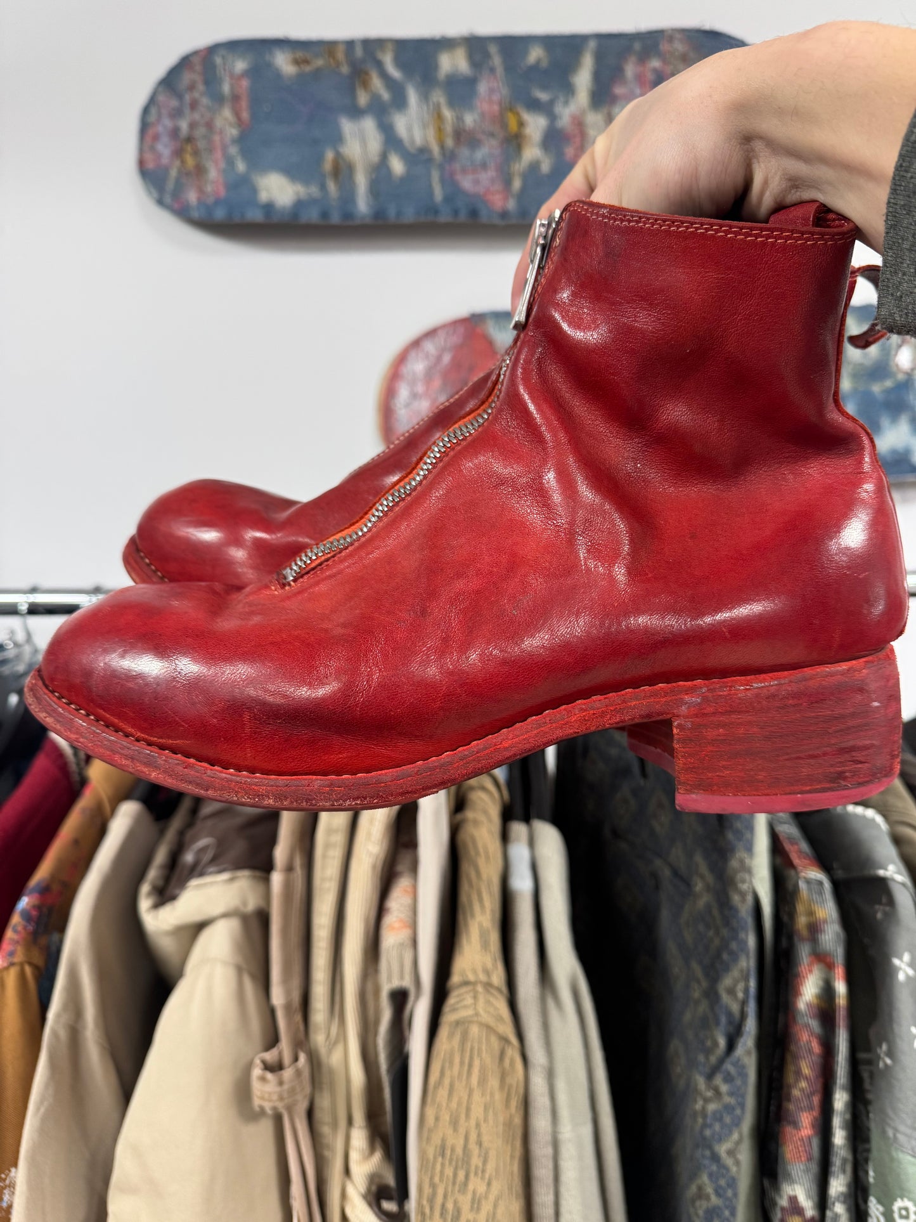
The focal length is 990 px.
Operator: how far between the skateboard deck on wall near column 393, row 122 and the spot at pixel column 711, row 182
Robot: 717 mm
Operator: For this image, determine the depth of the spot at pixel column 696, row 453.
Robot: 351 mm
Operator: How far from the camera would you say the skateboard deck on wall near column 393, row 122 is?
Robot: 950 mm
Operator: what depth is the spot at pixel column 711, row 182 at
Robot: 328 mm
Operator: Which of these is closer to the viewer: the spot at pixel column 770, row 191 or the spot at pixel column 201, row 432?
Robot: the spot at pixel column 770, row 191
